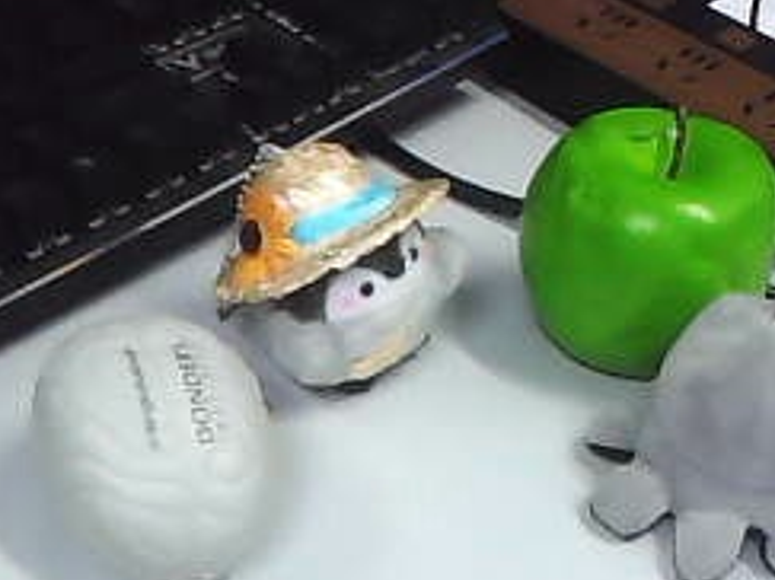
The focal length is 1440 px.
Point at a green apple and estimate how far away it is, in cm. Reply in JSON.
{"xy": [652, 221], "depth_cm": 41.8}
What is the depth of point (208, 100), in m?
0.47
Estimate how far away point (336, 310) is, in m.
0.41
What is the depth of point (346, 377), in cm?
42.1
